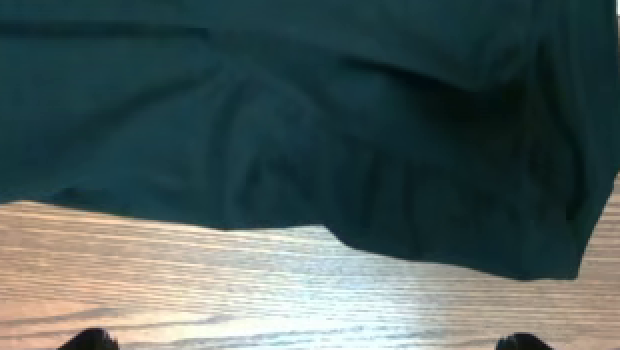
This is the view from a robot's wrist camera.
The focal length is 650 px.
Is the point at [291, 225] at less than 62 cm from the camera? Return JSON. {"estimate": true}
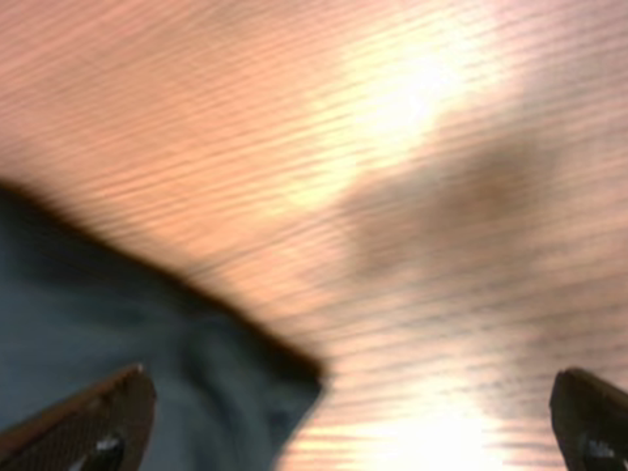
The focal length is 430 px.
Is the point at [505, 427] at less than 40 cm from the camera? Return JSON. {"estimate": true}
